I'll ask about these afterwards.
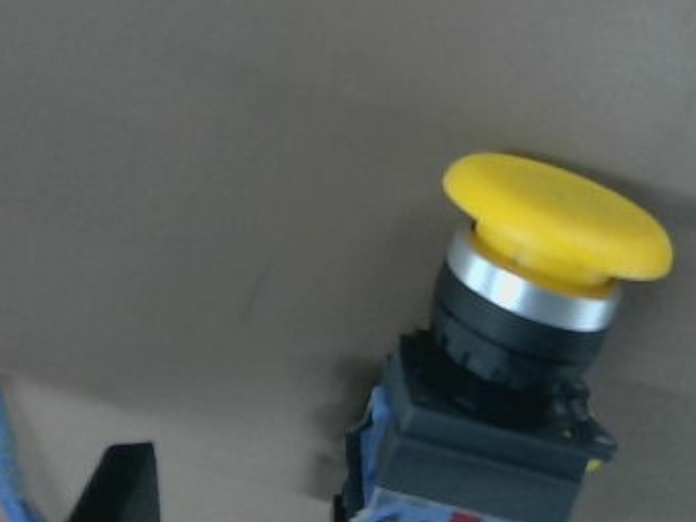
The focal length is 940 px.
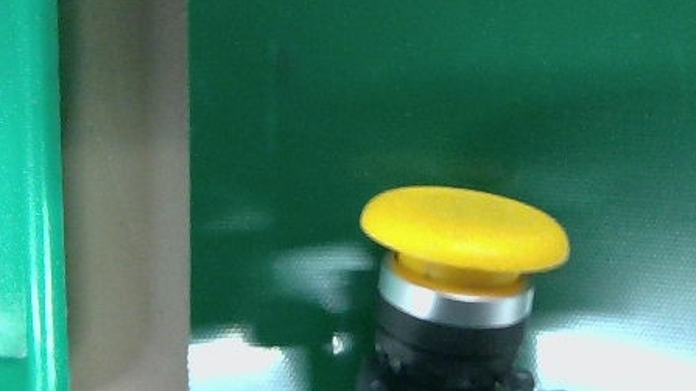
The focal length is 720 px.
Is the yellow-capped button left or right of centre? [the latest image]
Right
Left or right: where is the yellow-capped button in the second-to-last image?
Right
